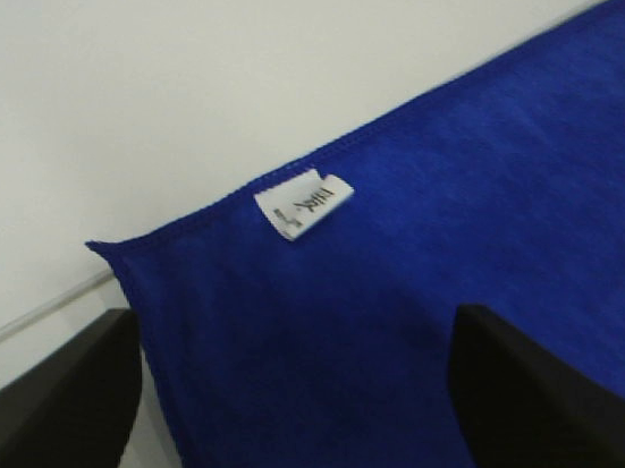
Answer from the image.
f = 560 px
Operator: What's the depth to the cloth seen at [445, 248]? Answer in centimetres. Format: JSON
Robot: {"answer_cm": 19.9}
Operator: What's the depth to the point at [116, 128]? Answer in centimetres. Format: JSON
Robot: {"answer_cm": 22.0}
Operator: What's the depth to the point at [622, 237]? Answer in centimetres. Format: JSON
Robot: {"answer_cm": 20.2}
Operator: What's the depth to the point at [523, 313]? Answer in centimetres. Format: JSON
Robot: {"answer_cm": 19.0}
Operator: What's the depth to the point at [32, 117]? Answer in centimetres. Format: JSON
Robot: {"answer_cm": 22.1}
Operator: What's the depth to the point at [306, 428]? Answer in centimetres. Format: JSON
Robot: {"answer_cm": 17.0}
